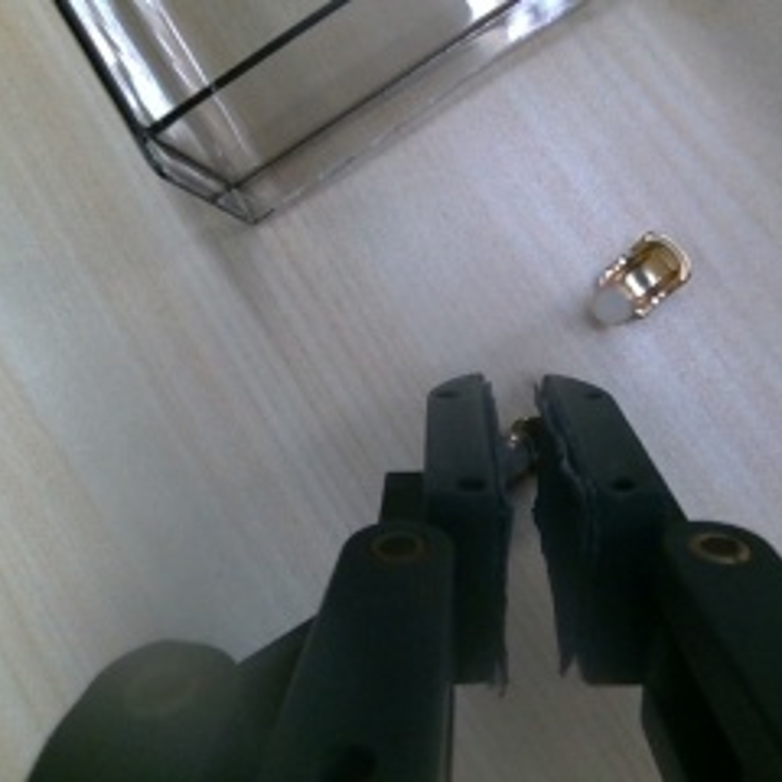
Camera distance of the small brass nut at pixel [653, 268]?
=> 10.8 cm
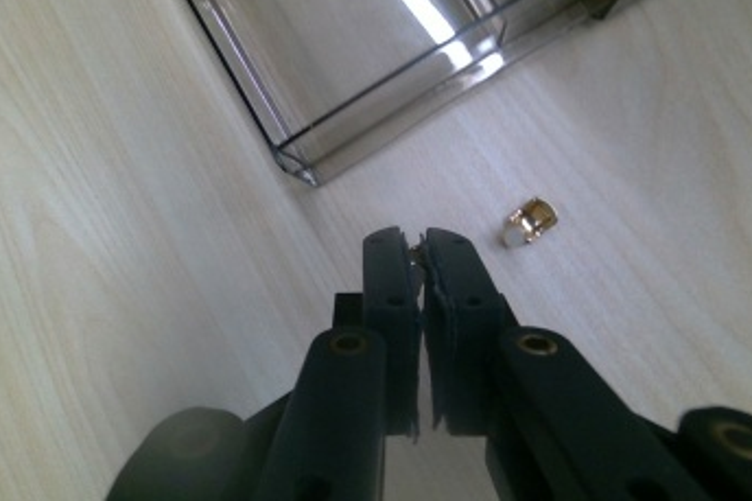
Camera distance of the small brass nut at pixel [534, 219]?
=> 13.2 cm
